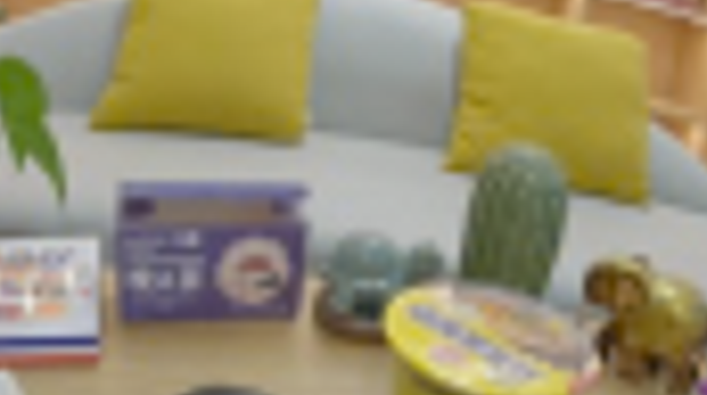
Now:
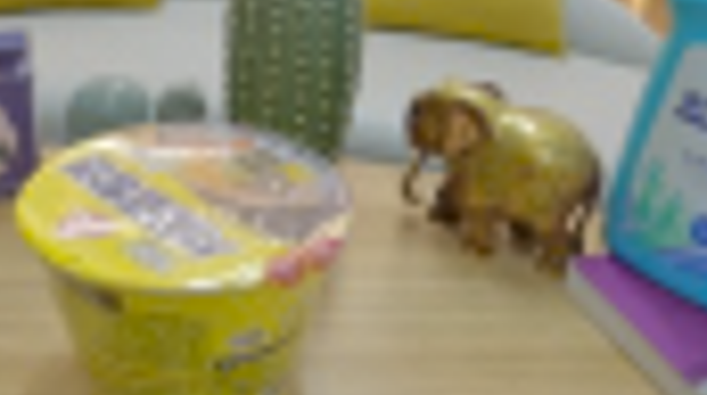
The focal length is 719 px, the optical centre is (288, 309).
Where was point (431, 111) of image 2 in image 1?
[605, 277]
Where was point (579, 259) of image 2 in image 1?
[698, 384]
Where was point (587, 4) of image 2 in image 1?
[665, 155]
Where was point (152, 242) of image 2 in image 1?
[495, 369]
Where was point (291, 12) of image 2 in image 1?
[527, 204]
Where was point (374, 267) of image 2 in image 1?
hidden
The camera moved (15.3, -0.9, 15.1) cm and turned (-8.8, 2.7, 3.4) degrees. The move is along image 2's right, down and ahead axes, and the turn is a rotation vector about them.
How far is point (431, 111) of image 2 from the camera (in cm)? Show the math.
In image 1: (605, 277)
Lens distortion: too large to triangulate
Depth by eye ~ 43.2 cm
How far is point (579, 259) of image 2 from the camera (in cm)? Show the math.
In image 1: (698, 384)
Lens distortion: too large to triangulate
Depth by eye ~ 43.3 cm
